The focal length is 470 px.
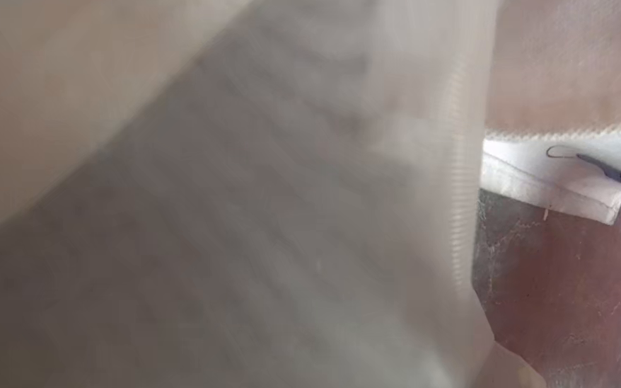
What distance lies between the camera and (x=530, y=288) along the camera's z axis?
8.70 inches

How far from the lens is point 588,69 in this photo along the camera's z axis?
0.378 ft

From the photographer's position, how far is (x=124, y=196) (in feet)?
0.28

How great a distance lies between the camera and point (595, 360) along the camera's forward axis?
1.126 ft

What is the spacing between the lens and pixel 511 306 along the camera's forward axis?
0.20 meters

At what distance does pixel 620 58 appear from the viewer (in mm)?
111
